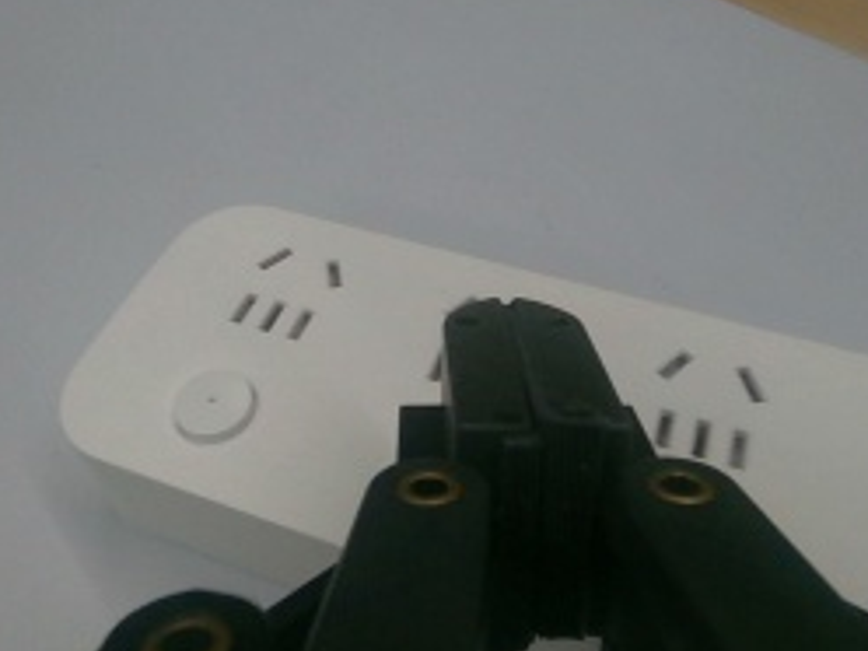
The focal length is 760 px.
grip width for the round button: 1.4 cm
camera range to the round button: 13.7 cm
